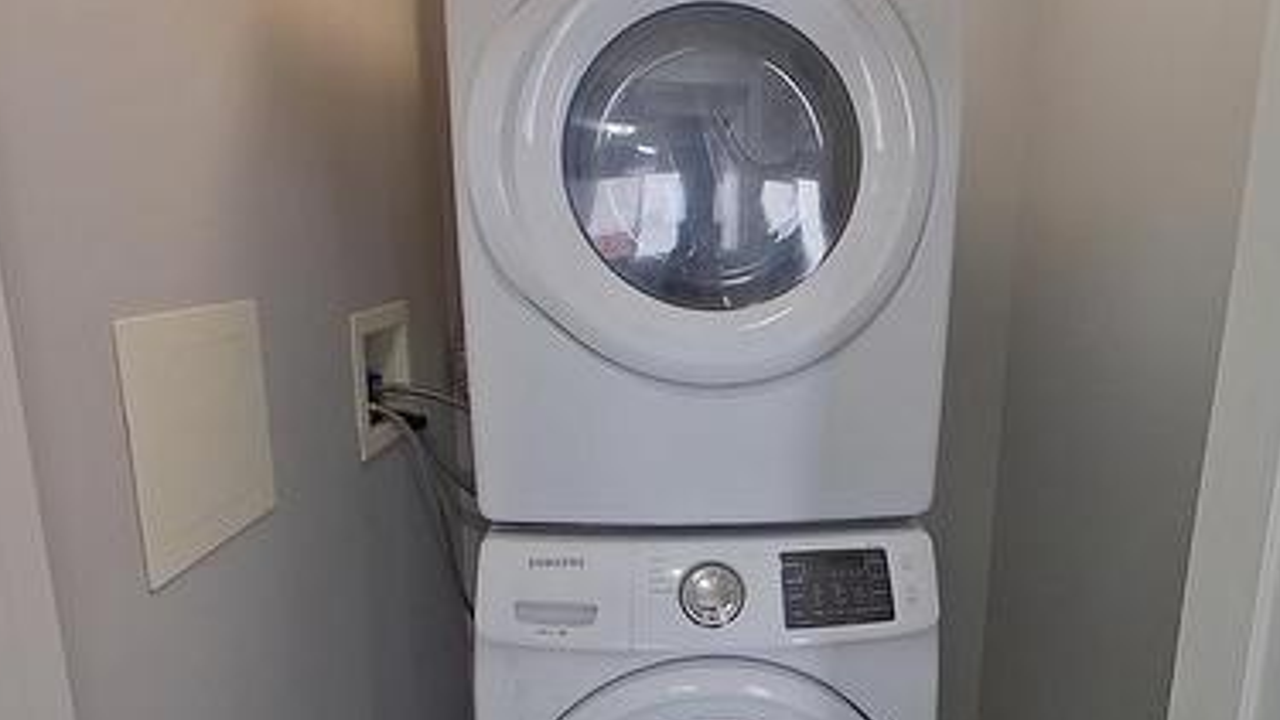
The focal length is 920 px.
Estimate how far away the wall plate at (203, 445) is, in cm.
96.8
